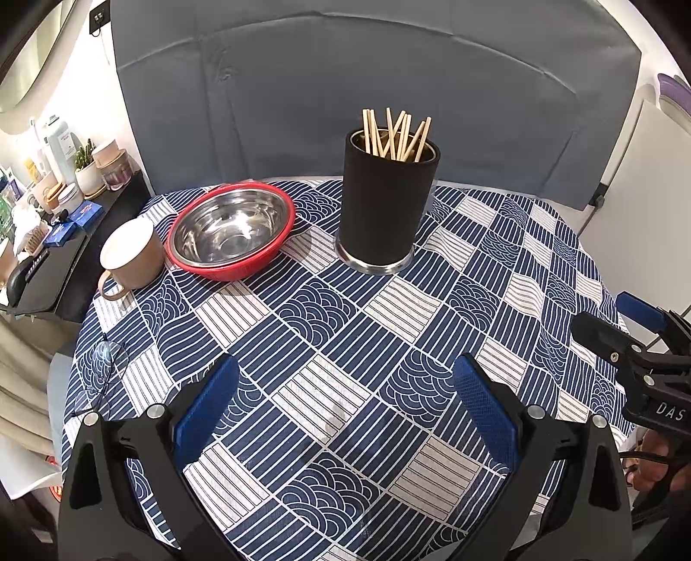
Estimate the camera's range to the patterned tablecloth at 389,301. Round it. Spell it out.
Thirteen inches.
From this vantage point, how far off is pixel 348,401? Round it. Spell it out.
Ten inches.
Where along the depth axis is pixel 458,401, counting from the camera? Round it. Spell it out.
Ten inches.
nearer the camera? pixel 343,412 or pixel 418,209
Pixel 343,412.
